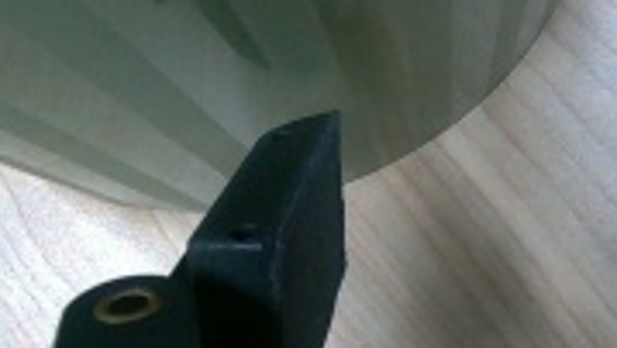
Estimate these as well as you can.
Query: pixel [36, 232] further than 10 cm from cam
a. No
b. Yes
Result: b. Yes
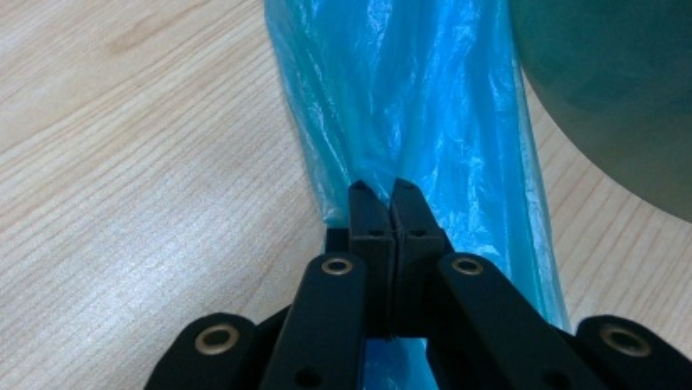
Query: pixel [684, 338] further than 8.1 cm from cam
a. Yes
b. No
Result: a. Yes
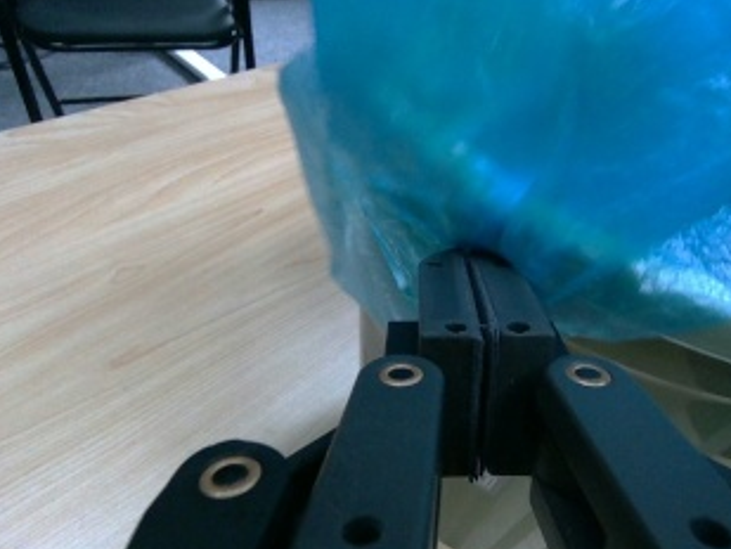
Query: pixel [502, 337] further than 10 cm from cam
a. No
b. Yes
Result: a. No
